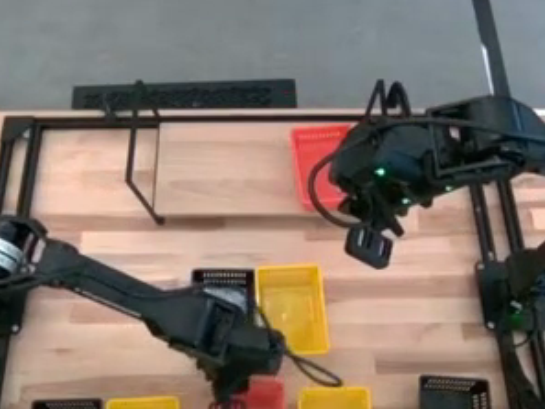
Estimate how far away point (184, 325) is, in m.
0.725
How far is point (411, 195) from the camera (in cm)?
63.5
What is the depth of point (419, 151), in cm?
57.0
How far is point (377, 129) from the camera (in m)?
0.568
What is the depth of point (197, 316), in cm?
73.6
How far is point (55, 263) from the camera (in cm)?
66.6
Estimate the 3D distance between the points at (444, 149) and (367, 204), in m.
0.145
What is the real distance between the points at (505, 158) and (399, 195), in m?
0.136
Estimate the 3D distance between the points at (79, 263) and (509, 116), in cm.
48.4
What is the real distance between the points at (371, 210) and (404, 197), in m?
0.059
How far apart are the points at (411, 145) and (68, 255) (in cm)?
39.8
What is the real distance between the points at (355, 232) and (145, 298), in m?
0.265
